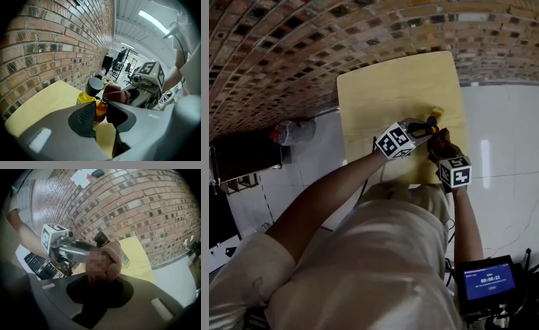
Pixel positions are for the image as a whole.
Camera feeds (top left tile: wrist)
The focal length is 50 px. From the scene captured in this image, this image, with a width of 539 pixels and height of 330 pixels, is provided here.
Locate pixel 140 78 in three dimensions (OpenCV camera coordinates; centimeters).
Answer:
(12.8, -0.1, 12.9)

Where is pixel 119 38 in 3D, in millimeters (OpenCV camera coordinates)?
(1443, -3251, 3001)

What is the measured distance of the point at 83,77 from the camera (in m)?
0.84

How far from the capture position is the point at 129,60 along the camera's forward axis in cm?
392.6

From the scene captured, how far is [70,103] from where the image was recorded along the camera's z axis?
0.714 ft

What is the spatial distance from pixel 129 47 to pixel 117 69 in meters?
2.59

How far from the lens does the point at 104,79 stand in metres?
1.65

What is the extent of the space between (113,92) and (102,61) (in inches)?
83.46

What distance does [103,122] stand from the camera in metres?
0.18

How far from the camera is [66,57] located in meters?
0.33

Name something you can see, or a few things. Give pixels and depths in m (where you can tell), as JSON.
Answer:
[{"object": "black cap", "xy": [94, 86], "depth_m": 0.094}, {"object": "yellow bottle", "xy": [82, 98]}]

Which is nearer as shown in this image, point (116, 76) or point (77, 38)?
point (77, 38)

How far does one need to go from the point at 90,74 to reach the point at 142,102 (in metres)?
1.12

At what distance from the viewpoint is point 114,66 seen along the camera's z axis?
113.89 inches

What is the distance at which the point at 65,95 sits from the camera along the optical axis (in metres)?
0.24

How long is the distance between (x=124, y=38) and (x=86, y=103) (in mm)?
4337

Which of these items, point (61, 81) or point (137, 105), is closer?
point (137, 105)

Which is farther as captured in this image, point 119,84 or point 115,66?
point 115,66
